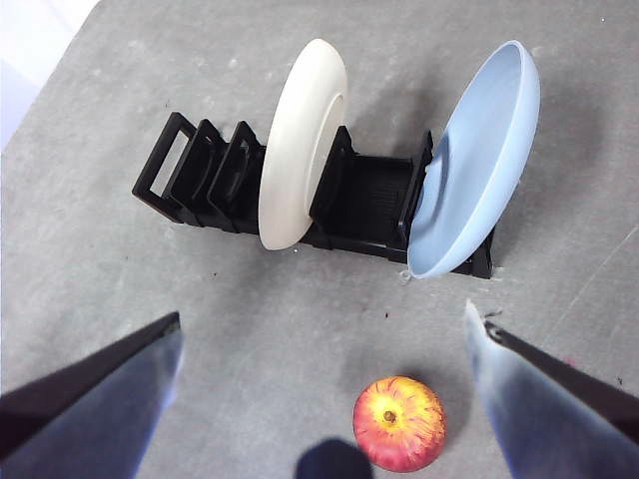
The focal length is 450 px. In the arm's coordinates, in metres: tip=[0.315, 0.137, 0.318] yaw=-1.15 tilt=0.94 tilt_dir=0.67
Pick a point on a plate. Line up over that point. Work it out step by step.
Plate: at (473, 174)
Spot straight below the gripper: (431, 431)
Gap right in the image ≈ 0.063 m
Gap up in the image ≈ 0.206 m
Image right, in the arm's axes = (cos(yaw), sin(yaw)) = (cos(-1.15), sin(-1.15)) = (0.408, -0.913)
Image up, in the arm's axes = (-sin(yaw), cos(yaw)) = (0.913, 0.408)
Move = gap right × image right + gap up × image up = 0.063 × (0.408, -0.913) + 0.206 × (0.913, 0.408) = (0.214, 0.027) m
New position = tip + move = (0.315, 0.137) + (0.214, 0.027) = (0.529, 0.164) m
Length of the move = √(0.214² + 0.027²) = 0.216 m
Lined up already (within 0.02 m)? 0.216 ≥ 0.02, so no
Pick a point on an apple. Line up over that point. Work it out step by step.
Apple: at (397, 413)
Spot straight below the gripper: (431, 431)
Gap right in the image ≈ -0.024 m
Gap up in the image ≈ 0.013 m
Image right, in the arm's axes = (cos(yaw), sin(yaw)) = (cos(-1.15), sin(-1.15)) = (0.408, -0.913)
Image up, in the arm's axes = (-sin(yaw), cos(yaw)) = (0.913, 0.408)
Move = gap right × image right + gap up × image up = -0.024 × (0.408, -0.913) + 0.013 × (0.913, 0.408) = (0.002, 0.027) m
New position = tip + move = (0.315, 0.137) + (0.002, 0.027) = (0.317, 0.164) m
Length of the move = √(0.002² + 0.027²) = 0.027 m
Lined up already (within 0.02 m)? 0.027 ≥ 0.02, so no
